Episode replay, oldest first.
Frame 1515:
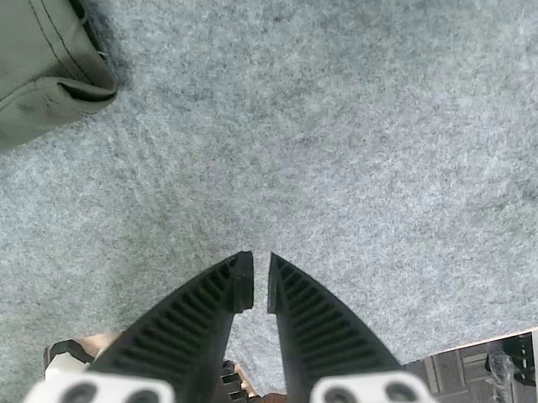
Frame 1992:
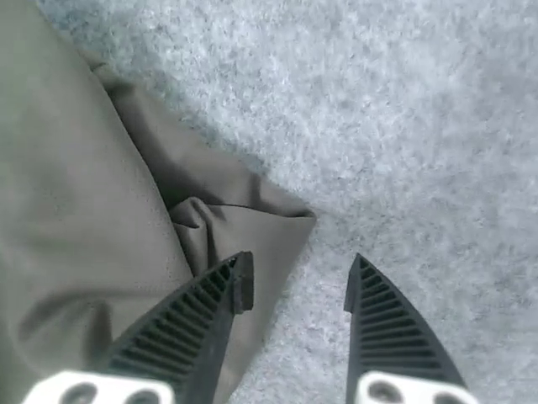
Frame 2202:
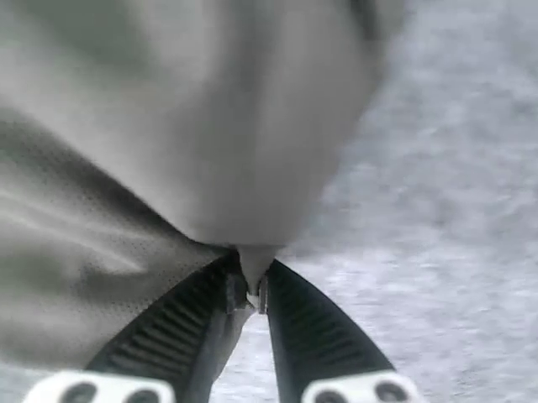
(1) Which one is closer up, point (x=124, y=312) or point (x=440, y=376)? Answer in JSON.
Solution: {"estimate": "point (x=124, y=312)"}
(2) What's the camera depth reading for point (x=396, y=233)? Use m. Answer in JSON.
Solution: {"estimate_m": 0.114}
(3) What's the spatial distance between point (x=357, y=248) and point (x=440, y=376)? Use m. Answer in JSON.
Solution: {"estimate_m": 0.090}
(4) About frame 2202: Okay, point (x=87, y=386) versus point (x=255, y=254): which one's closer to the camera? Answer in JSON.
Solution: {"estimate": "point (x=87, y=386)"}
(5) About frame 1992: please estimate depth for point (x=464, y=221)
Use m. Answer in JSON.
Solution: {"estimate_m": 0.170}
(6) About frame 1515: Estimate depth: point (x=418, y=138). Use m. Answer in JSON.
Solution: {"estimate_m": 0.209}
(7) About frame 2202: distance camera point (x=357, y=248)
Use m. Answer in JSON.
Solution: {"estimate_m": 0.119}
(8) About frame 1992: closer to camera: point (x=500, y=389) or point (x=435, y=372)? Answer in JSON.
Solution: {"estimate": "point (x=435, y=372)"}
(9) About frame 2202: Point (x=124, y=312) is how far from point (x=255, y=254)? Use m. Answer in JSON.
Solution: {"estimate_m": 0.053}
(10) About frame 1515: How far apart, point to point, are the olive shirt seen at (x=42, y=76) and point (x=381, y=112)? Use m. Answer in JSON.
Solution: {"estimate_m": 0.176}
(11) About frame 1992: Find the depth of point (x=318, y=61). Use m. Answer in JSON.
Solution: {"estimate_m": 0.154}
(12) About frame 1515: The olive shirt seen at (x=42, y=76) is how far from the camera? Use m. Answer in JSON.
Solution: {"estimate_m": 0.194}
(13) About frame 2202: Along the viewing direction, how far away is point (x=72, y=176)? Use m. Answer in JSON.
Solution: {"estimate_m": 0.111}
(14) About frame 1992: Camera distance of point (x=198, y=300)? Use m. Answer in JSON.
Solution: {"estimate_m": 0.103}
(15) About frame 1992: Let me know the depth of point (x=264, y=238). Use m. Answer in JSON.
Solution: {"estimate_m": 0.151}
